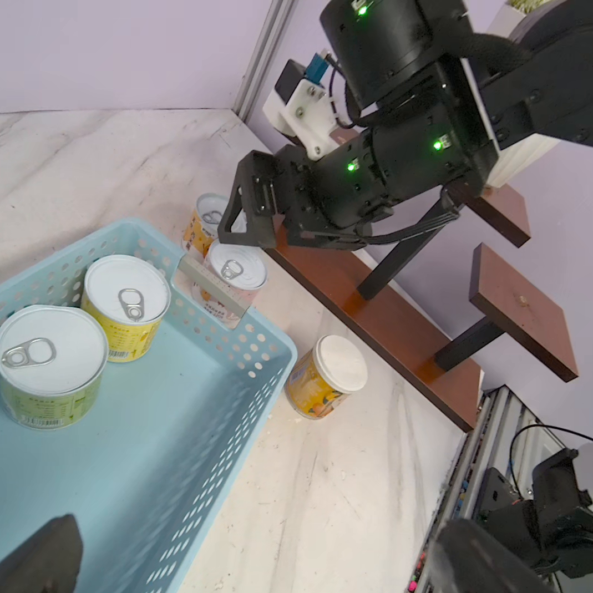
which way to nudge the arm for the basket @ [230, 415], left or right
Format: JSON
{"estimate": "left"}
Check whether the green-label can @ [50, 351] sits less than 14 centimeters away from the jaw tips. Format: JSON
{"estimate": false}
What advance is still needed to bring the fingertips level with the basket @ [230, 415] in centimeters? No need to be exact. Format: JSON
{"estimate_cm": 25}
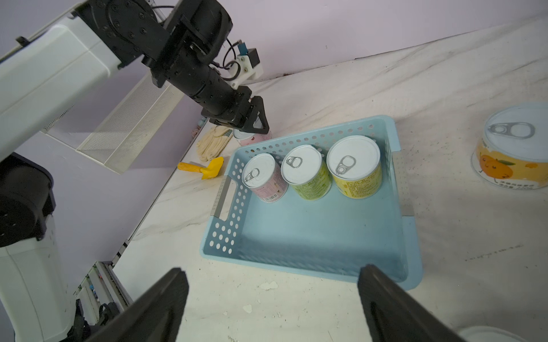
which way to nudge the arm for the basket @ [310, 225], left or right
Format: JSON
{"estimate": "right"}
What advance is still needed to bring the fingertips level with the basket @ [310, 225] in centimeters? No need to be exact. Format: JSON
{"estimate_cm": 19}
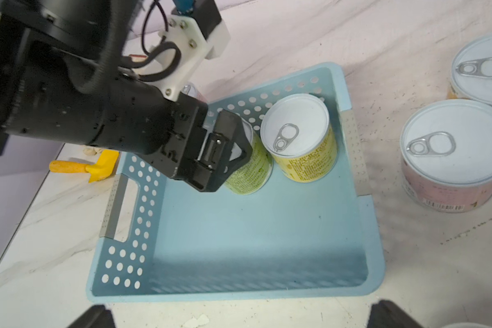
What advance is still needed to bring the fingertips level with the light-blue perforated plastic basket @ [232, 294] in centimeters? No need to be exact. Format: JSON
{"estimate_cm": 9}
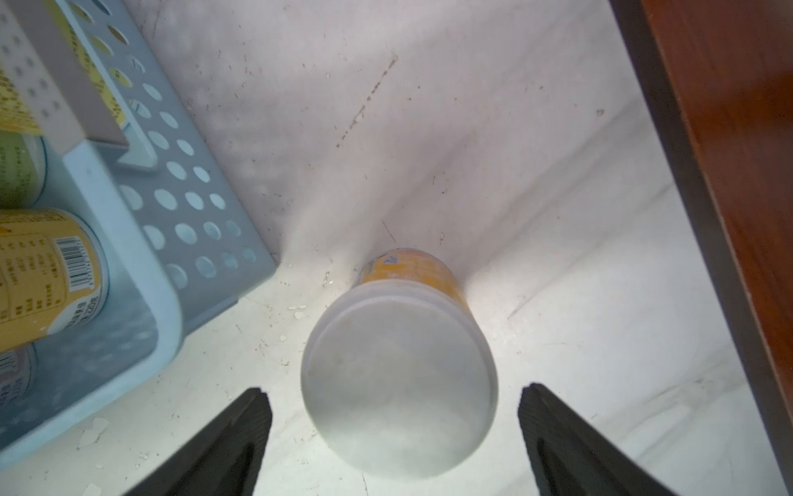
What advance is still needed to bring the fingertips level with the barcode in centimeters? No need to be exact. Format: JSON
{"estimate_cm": 8}
